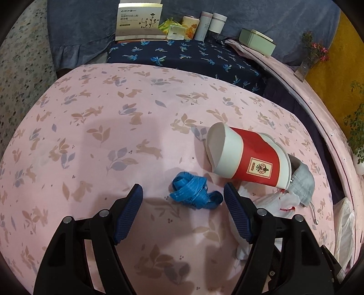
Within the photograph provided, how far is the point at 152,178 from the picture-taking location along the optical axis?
0.126 meters

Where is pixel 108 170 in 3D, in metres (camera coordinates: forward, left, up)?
(0.122, 0.072, -0.022)

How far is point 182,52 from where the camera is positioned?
0.410 m

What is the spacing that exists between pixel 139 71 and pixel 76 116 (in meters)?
0.151

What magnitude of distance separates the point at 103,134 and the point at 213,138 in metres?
0.122

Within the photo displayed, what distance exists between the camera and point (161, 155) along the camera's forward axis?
14.2 centimetres

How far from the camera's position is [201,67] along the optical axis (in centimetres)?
40.8

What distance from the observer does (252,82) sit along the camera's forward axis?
55.7 cm

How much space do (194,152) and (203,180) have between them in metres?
0.047

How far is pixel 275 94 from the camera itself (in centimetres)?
57.1

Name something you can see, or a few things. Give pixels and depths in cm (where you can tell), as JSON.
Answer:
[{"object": "red-and-white paper cup", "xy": [245, 159], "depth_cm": 10.9}, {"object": "white plastic bag", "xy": [345, 215]}, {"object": "crumpled blue strap", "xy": [193, 192], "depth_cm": 9.9}]

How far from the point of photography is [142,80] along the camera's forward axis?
21.6 cm

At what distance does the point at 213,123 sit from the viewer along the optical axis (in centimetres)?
18.5

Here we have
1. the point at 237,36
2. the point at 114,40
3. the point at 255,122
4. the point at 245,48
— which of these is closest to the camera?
the point at 255,122

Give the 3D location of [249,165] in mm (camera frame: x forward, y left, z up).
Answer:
(109, -57, -15)

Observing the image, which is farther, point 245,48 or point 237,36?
point 237,36

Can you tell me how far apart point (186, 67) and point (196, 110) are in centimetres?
28.0

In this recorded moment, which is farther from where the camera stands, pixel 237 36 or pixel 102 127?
pixel 237 36
